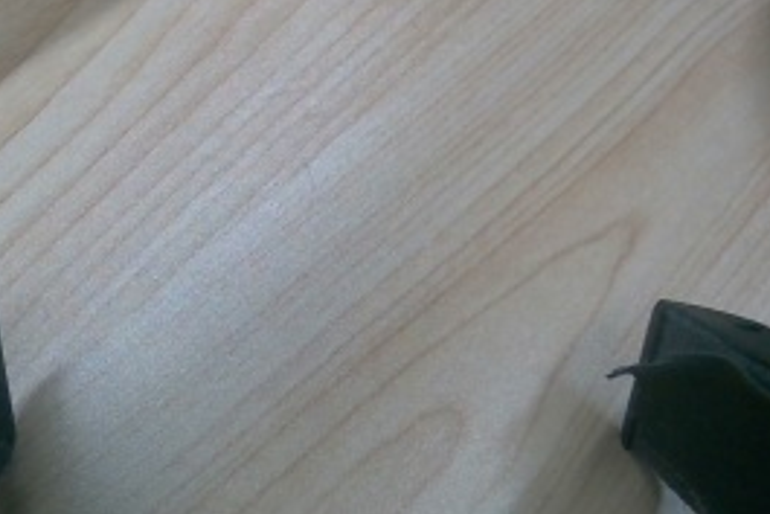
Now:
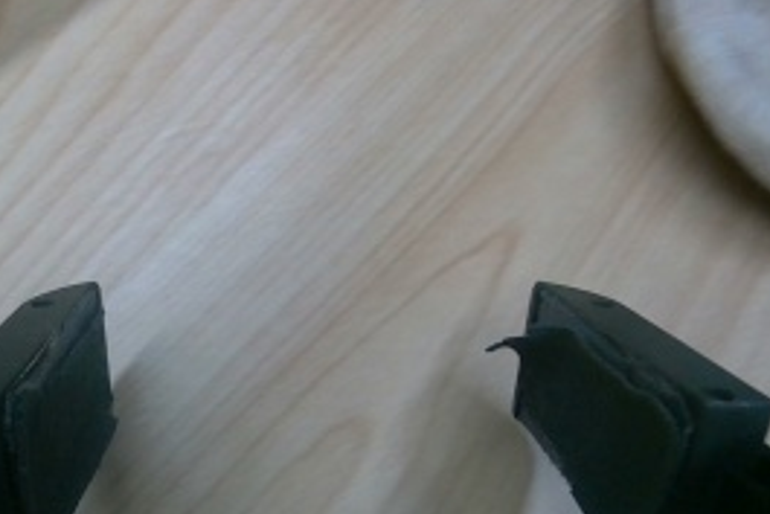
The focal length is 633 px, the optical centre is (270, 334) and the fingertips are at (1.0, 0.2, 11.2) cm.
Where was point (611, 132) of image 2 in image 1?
[757, 121]
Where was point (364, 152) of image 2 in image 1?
[478, 125]
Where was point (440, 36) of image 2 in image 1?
[568, 7]
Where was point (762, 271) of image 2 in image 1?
out of view
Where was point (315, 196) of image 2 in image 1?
[422, 167]
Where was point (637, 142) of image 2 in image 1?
out of view
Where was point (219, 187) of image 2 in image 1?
[320, 150]
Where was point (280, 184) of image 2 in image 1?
[386, 150]
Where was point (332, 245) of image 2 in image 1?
[438, 220]
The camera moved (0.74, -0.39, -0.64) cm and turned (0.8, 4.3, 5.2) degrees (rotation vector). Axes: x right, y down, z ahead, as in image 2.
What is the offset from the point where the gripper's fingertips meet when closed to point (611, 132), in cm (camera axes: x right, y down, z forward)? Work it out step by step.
Match in image 1: (757, 121)
Lens distortion: small
With the camera's turn undone = (757, 121) rotated by (-0.8, -4.3, -5.2) degrees = (664, 103)
Parallax in x = 664 - 611 = 53 px
Pixels from centre = 664 - 270 = 394 px
Depth = (focal length * move right - pixels from centre * move ahead) / parallax = (633 * 0.74 - 394 * (-0.64)) / 53 = (468.42 - (-252.16)) / 53 = 720.58 / 53 = 13.6 cm
Right of the camera = (x - centre x) * depth / focal length = (611 - 270) * 13.6 / 633 = 7.3 cm
Down from the camera = (y - centre y) * depth / focal length = (132 - 334) * 13.6 / 633 = -4.3 cm
Offset = (right, down, depth) - fingertips = (7.3, -4.3, 13.6) - (1.0, 0.2, 11.2) = (6.3, -4.5, 2.4) cm
Would the fingertips close on that exact spot? no
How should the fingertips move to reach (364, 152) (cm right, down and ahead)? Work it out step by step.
Match in image 1: (478, 125)
Lens distortion: small
With the camera's turn undone = (478, 125) rotated by (-0.8, -4.3, -5.2) degrees = (407, 123)
Parallax in x = 407 - 364 = 43 px
Pixels from centre = 407 - 270 = 137 px
Depth = (focal length * move right - pixels from centre * move ahead) / parallax = (633 * 0.74 - 137 * (-0.64)) / 43 = (468.42 - (-87.68)) / 43 = 556.1 / 43 = 12.9 cm
Right of the camera = (x - centre x) * depth / focal length = (364 - 270) * 12.9 / 633 = 1.9 cm
Down from the camera = (y - centre y) * depth / focal length = (152 - 334) * 12.9 / 633 = -3.7 cm
Offset = (right, down, depth) - fingertips = (1.9, -3.7, 12.9) - (1.0, 0.2, 11.2) = (0.9, -3.9, 1.7) cm
Would the fingertips close on that exact spot? no
